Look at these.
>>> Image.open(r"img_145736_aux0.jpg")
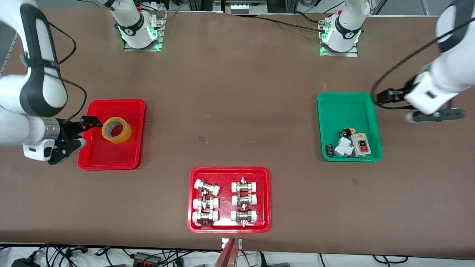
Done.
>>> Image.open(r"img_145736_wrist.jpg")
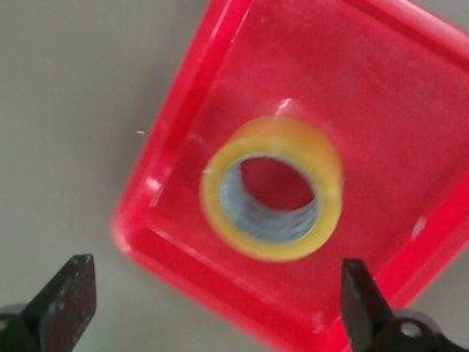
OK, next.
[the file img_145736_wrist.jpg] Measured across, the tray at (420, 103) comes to 26 cm.
